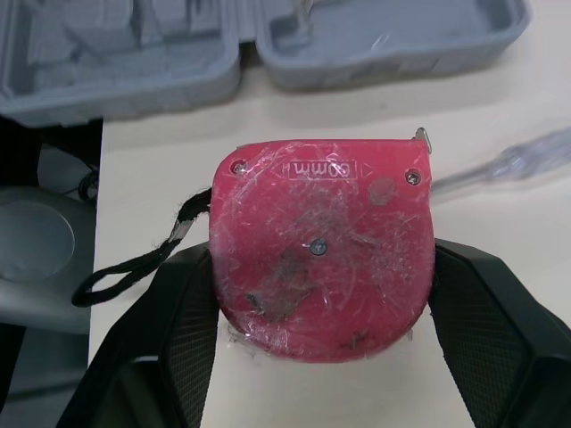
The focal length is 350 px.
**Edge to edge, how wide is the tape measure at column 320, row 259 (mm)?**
Around 55 mm.

